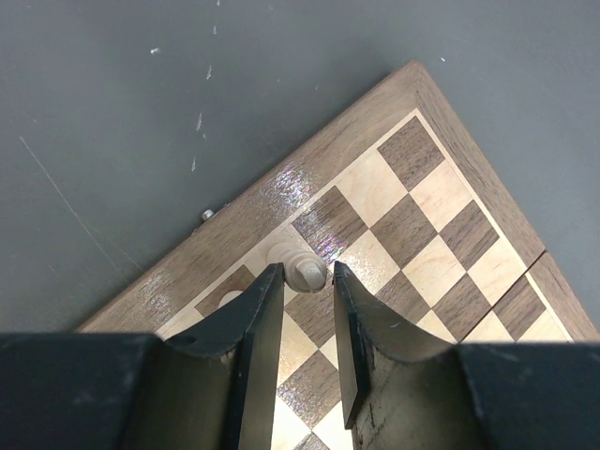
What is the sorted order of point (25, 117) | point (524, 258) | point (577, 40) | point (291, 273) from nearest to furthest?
1. point (291, 273)
2. point (25, 117)
3. point (524, 258)
4. point (577, 40)

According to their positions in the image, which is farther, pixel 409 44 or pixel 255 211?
pixel 409 44

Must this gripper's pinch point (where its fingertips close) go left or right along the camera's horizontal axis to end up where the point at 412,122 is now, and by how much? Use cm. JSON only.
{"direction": "right", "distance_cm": 5.8}

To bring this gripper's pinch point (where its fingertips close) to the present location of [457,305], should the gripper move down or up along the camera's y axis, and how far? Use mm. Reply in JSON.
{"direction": "down", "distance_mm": 27}

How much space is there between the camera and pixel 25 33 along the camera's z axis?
17.3cm

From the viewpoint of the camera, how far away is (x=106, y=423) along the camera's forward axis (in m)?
0.030

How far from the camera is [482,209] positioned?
0.701 ft

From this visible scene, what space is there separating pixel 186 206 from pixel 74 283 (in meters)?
0.067

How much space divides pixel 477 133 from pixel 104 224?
23.1cm

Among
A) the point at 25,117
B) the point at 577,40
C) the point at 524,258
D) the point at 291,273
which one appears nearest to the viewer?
the point at 291,273

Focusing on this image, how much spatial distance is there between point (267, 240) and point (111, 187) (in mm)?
84

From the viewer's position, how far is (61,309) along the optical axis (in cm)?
18.1

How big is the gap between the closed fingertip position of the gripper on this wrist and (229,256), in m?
0.047

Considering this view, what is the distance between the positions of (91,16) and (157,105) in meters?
0.052

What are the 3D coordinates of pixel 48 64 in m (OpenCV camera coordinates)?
(-0.125, -0.078, 0.176)

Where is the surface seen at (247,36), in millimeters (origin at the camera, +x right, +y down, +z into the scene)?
(-32, -104, 200)

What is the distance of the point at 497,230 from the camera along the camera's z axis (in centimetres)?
21.7

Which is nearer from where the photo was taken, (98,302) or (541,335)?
(98,302)

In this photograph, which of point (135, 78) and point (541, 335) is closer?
point (135, 78)

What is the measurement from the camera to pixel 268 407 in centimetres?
10.0

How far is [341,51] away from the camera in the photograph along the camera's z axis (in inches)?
8.45

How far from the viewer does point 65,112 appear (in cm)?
17.9

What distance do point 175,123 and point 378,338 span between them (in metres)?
0.163

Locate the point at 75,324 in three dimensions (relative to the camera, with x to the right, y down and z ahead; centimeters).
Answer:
(-11.5, 5.0, 18.2)

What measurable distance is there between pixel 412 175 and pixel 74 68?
0.595 feet

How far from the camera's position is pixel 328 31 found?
212mm

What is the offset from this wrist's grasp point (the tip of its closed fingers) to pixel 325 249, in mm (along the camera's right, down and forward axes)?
(10, -7, 40)
